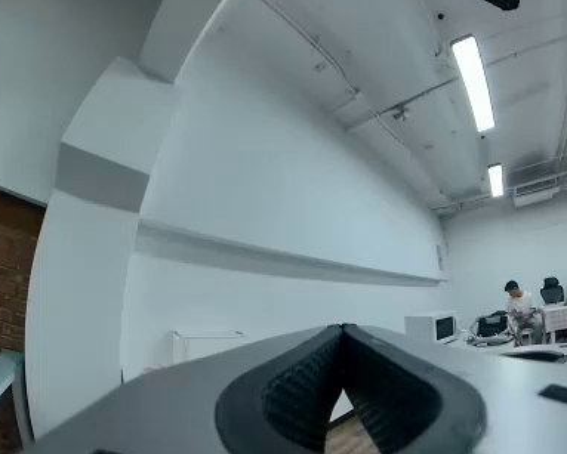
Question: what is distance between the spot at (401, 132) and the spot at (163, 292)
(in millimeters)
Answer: 2922

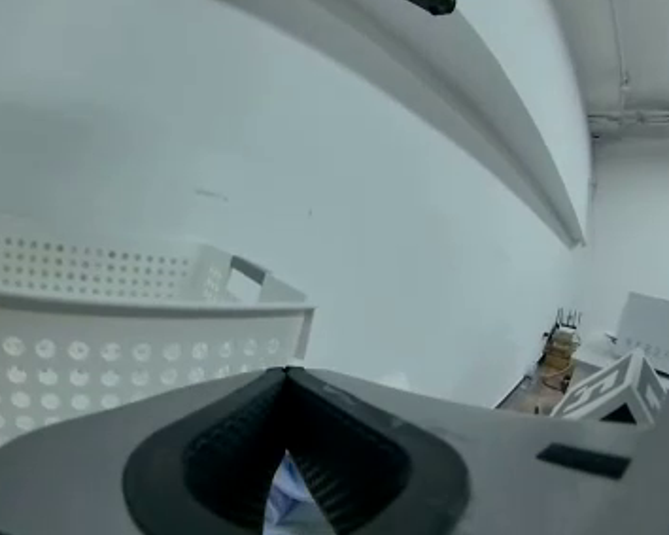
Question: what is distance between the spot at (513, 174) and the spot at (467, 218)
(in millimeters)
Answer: 509

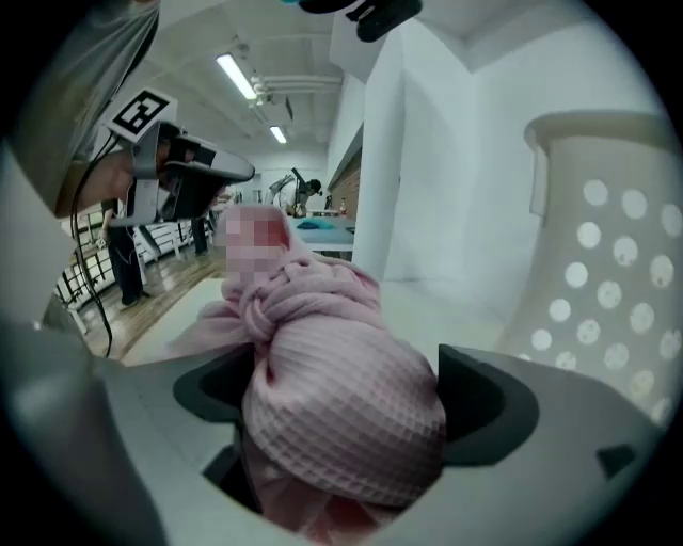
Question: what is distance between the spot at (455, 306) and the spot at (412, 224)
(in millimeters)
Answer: 184

